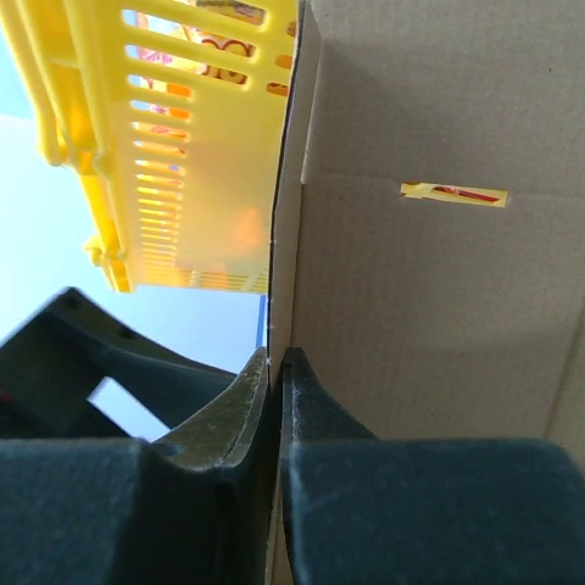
If you faced the camera, which of your ears, right or left, would be farther from the box at (528, 317)?
Right
If the camera had to face the box at (528, 317) squarely, which way would it rotate, left or right?
Right
